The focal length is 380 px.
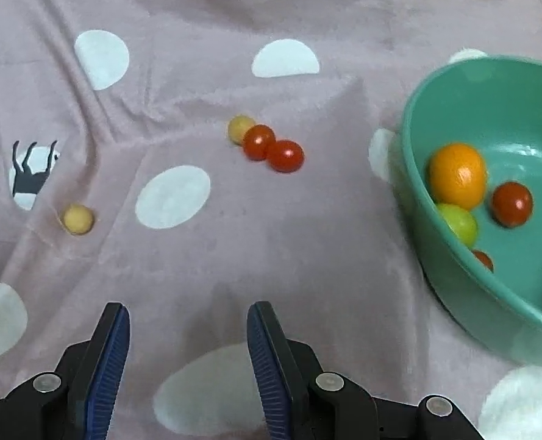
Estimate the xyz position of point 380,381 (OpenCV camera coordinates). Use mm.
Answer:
(54, 74, 159)

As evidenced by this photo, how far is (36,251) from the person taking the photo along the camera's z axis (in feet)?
0.872

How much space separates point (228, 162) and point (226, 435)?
8.84 inches

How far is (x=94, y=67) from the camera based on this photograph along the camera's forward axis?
1.117ft

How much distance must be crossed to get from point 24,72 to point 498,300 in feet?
1.519

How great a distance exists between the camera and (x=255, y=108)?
0.335 metres

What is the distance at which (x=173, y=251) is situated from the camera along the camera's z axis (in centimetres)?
27.0

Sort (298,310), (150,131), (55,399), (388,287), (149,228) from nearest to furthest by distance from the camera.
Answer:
(55,399)
(388,287)
(298,310)
(149,228)
(150,131)

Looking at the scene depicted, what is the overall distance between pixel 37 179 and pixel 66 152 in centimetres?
4.7

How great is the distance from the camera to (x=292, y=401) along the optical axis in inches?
3.04

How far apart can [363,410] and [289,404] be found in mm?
17

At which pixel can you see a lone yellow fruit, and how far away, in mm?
[78,219], 292 mm

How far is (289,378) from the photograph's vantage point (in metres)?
0.085

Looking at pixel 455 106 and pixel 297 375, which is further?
pixel 455 106

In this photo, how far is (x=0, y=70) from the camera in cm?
32.6

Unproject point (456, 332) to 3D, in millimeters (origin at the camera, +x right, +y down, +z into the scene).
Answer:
(108, 62, 188)

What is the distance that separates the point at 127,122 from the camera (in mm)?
357

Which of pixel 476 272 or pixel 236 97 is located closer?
pixel 476 272

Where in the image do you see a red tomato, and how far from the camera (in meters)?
(512, 204), 0.211 meters
